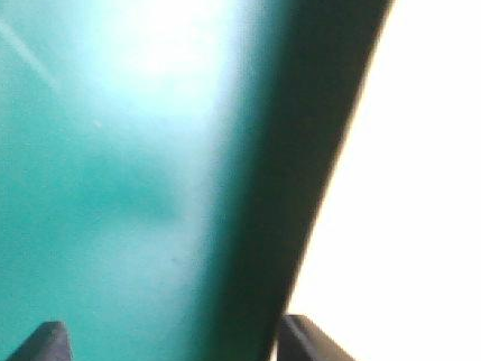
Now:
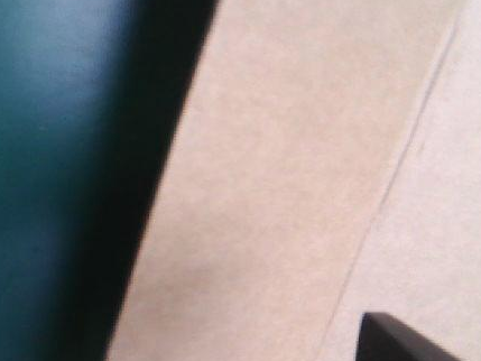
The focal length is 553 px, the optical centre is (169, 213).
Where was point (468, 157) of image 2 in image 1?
out of view
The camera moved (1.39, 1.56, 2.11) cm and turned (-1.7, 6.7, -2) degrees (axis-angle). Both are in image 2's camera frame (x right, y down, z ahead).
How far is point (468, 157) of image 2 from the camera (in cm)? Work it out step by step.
In image 1: out of view, so can't triangulate
Depth ~ 19.3 cm
